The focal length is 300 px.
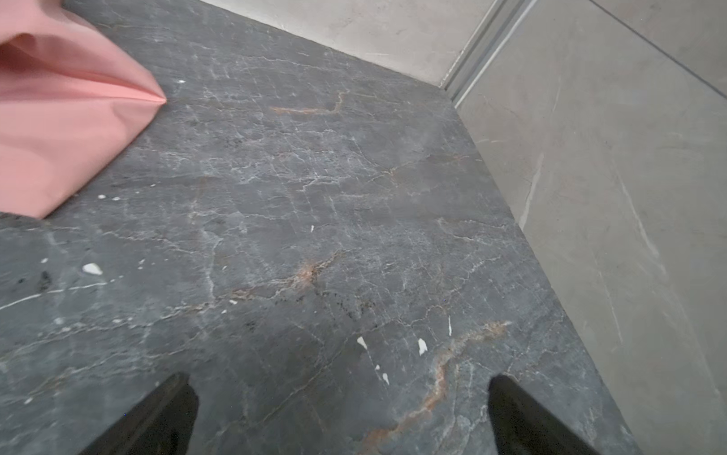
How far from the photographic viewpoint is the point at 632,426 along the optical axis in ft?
0.989

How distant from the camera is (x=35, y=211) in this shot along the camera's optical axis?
148 mm

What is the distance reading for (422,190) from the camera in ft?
1.056

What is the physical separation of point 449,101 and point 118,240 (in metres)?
0.460

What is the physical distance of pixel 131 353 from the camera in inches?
5.67

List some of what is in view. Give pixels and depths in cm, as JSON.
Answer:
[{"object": "pink garment", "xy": [23, 123], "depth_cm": 15.3}]

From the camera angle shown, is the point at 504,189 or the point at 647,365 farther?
the point at 504,189

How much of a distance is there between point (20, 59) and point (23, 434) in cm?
19.6

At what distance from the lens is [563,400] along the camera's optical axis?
0.254m

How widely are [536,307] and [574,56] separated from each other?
0.967 ft

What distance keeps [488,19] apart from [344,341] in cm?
48.4

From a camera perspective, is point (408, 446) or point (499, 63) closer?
point (408, 446)

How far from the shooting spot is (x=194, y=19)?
12.15 inches

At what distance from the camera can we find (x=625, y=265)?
32.0 cm

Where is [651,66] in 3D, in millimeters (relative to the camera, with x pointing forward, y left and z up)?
(315, -286, 151)

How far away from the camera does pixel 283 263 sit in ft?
0.675

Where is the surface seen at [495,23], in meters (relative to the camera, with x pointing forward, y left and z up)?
(0.453, -0.194, 0.286)

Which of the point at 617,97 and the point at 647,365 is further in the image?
the point at 617,97
